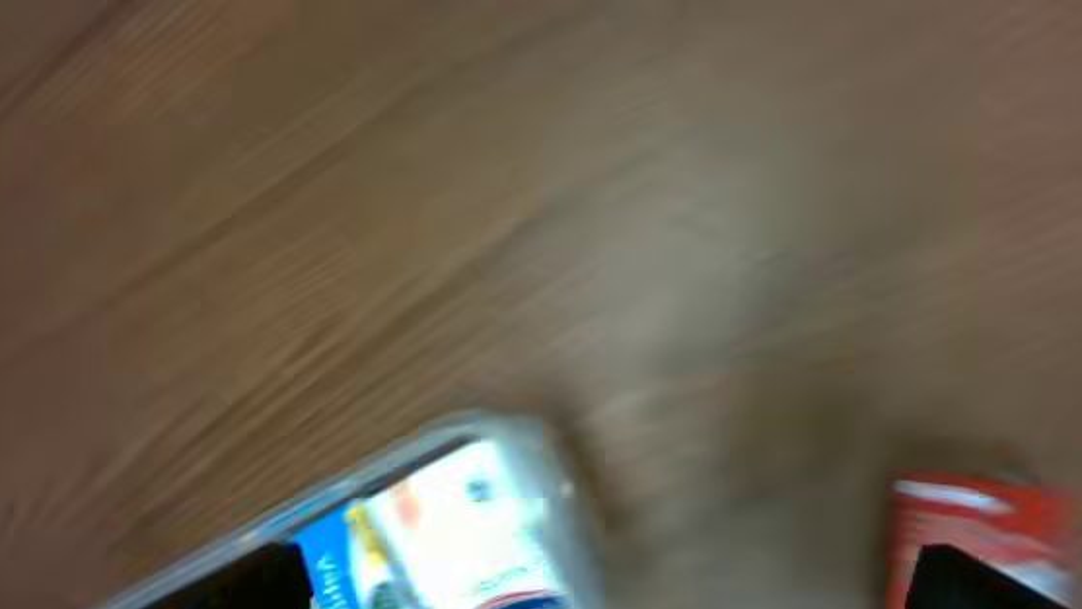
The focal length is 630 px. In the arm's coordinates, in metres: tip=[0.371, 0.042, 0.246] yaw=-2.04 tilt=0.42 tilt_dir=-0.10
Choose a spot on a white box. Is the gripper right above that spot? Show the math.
White box: pixel (460, 545)
Going straight down, the gripper lands at: (675, 393)
Error right in the image ~ -0.109 m
Error up in the image ~ -0.079 m
Image right, in the arm's axes = (cos(yaw), sin(yaw)) = (cos(-2.04), sin(-2.04)) = (-0.452, -0.892)
Image up, in the arm's axes = (-sin(yaw), cos(yaw)) = (0.892, -0.452)
Move = error right * image right + error up * image up = -0.109 * (-0.452, -0.892) + (-0.079) * (0.892, -0.452) = (-0.021, 0.133) m
Target = tip + move = (0.371, 0.042) + (-0.021, 0.133) = (0.350, 0.175) m
Distance to move = sqrt((-0.021)**2 + 0.133**2) = 0.135 m
Lined up (within 0.02 m)? 0.135 >= 0.02, so no
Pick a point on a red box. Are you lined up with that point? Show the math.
Red box: pixel (1014, 516)
Going straight down, the gripper lands at: (675, 393)
Error right in the image ~ 0.159 m
Error up in the image ~ -0.050 m
Image right, in the arm's axes = (cos(yaw), sin(yaw)) = (cos(-2.04), sin(-2.04)) = (-0.452, -0.892)
Image up, in the arm's axes = (-sin(yaw), cos(yaw)) = (0.892, -0.452)
Move = error right * image right + error up * image up = 0.159 * (-0.452, -0.892) + (-0.050) * (0.892, -0.452) = (-0.116, -0.119) m
Target = tip + move = (0.371, 0.042) + (-0.116, -0.119) = (0.255, -0.077) m
Distance to move = sqrt((-0.116)**2 + (-0.119)**2) = 0.166 m
Lined up (within 0.02 m)? 0.166 >= 0.02, so no
